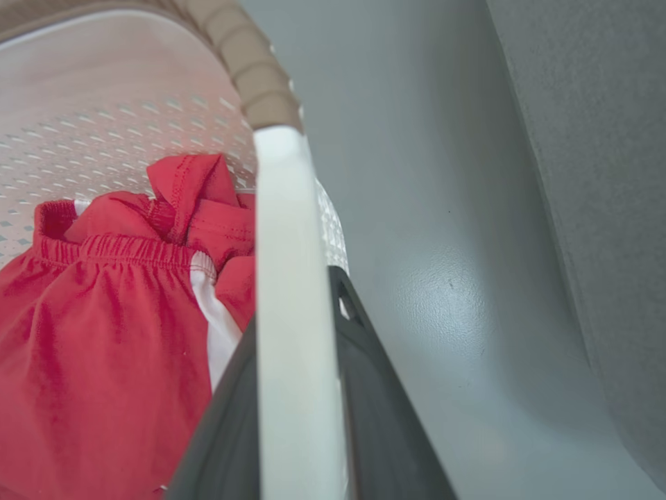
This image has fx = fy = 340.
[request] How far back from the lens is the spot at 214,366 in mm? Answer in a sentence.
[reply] It's 131 millimeters away.
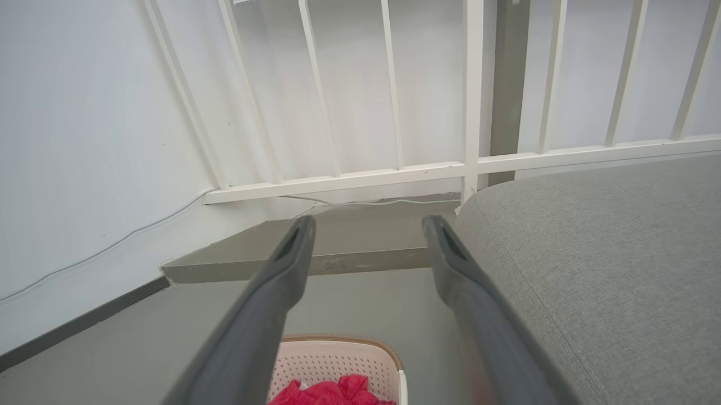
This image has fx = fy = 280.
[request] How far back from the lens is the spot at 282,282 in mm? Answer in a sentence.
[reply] It's 80 millimeters away.
